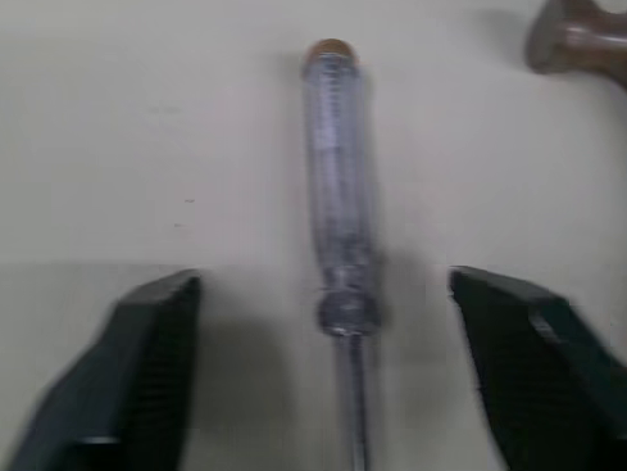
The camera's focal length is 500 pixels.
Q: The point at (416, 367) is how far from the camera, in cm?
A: 9.8 cm
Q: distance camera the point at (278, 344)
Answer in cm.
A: 9.8 cm
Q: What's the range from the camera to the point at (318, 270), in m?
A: 0.104 m
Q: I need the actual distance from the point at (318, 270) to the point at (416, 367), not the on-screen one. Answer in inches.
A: 1.1 in
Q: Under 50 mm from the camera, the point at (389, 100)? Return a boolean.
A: false
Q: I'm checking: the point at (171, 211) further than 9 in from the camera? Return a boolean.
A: false
